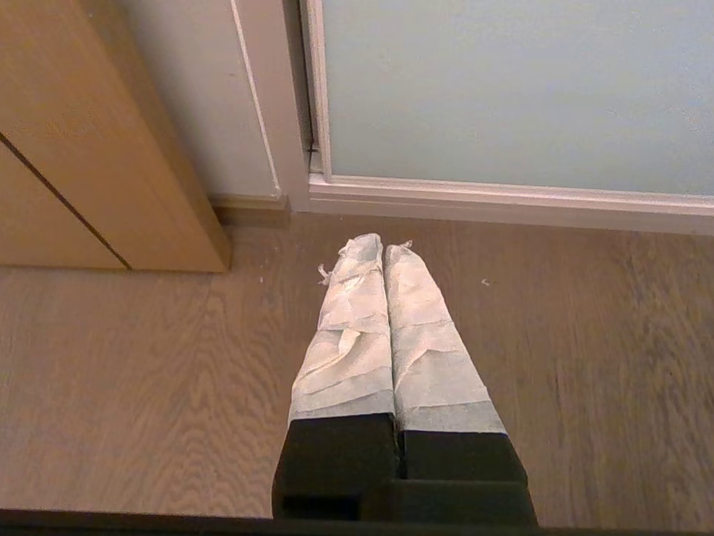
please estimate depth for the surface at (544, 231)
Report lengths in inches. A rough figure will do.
About 31 inches from the camera.
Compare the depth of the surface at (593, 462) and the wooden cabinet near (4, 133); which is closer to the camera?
Looks like the wooden cabinet near (4, 133).
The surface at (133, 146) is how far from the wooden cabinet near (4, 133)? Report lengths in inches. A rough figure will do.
I'd say 5 inches.
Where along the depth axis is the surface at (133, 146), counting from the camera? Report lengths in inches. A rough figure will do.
Estimated at 18 inches.
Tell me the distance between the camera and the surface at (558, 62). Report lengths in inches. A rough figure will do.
Estimated at 21 inches.
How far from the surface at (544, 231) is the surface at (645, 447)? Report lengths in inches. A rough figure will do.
They're about 13 inches apart.
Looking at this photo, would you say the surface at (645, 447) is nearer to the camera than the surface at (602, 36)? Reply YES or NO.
NO
